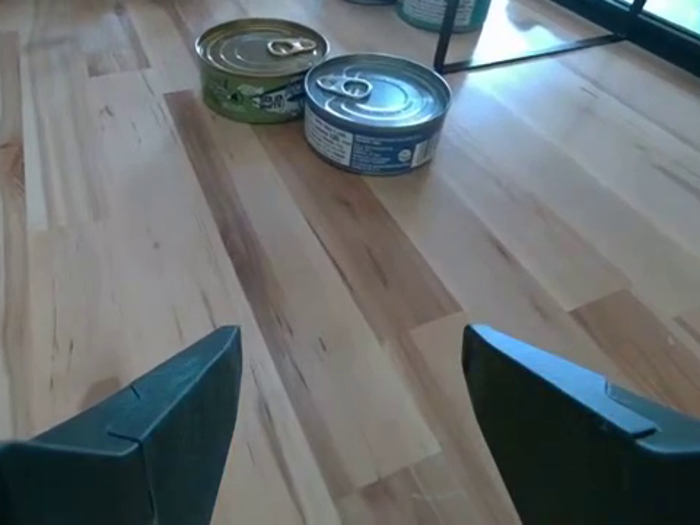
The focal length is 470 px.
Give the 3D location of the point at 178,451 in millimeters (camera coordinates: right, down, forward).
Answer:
(-25, 28, 67)

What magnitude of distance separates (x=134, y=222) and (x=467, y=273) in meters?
0.166

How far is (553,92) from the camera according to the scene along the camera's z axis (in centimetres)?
36.8

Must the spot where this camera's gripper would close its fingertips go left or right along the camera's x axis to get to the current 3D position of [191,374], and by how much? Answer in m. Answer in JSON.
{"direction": "left", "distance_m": 0.029}

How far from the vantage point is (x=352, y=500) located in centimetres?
15.7

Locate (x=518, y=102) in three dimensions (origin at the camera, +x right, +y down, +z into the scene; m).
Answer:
(0.120, -0.115, 0.351)

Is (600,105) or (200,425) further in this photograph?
(600,105)

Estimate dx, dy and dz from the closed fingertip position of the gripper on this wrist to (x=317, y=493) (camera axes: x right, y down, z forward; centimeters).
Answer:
(-1.4, 5.8, 4.8)

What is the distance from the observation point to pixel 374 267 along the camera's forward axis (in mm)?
229

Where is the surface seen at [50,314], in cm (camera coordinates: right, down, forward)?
(-12.7, 2.2, 19.1)

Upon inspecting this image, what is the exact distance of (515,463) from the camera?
87mm

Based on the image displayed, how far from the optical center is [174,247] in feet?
0.735

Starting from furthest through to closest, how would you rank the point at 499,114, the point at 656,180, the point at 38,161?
the point at 499,114, the point at 656,180, the point at 38,161

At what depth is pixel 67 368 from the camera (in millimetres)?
176

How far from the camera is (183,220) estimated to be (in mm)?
236

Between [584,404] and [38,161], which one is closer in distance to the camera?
[584,404]

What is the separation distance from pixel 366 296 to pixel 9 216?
0.600ft

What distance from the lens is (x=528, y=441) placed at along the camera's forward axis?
8.3 centimetres

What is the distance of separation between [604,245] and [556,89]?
16.8 cm

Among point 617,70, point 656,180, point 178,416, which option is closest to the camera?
point 178,416

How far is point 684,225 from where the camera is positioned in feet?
0.902

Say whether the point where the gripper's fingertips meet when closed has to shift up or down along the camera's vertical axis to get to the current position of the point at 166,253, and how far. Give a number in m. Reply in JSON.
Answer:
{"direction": "up", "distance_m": 0.023}

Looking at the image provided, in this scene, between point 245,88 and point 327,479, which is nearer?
point 327,479

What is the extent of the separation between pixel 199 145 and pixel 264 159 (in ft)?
0.138

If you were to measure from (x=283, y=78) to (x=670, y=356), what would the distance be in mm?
243

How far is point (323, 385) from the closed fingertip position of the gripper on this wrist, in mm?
81

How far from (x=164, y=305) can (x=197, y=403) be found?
0.138 meters
